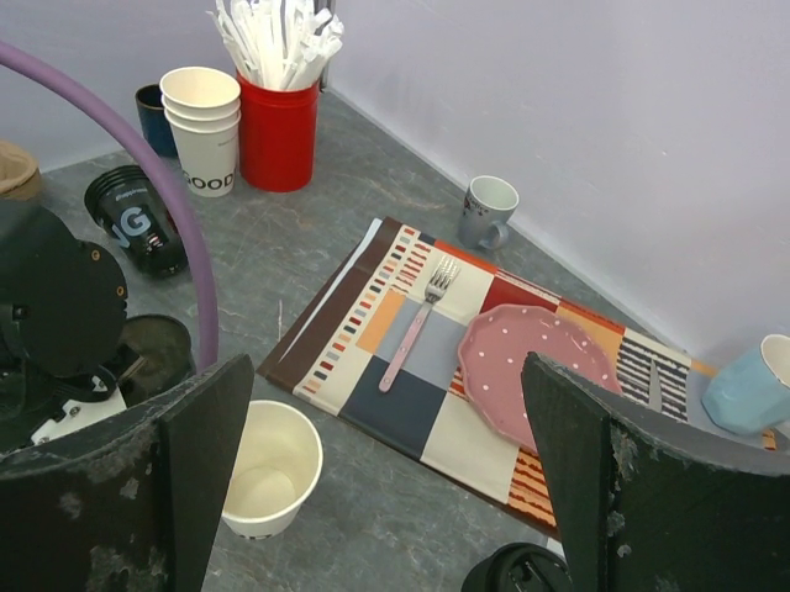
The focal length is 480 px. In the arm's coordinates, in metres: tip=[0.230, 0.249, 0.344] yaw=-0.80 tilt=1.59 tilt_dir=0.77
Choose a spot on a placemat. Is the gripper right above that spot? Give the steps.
Placemat: pixel (330, 360)
Where the gripper would land: (310, 585)
Error right in the image: about -0.001 m
Error up in the image: about 0.216 m
Image right, in the arm's axes = (cos(yaw), sin(yaw)) = (cos(-0.80), sin(-0.80)) = (0.697, -0.717)
Image up, in the arm's axes = (-sin(yaw), cos(yaw)) = (0.717, 0.697)
Move = error right * image right + error up * image up = -0.001 * (0.697, -0.717) + 0.216 * (0.717, 0.697) = (0.154, 0.151) m
Goal = tip + move = (0.230, 0.249) + (0.154, 0.151) = (0.384, 0.400) m
Length of the move = sqrt(0.154^2 + 0.151^2) = 0.216 m
Lined up (within 0.02 m)? 0.216 >= 0.02, so no
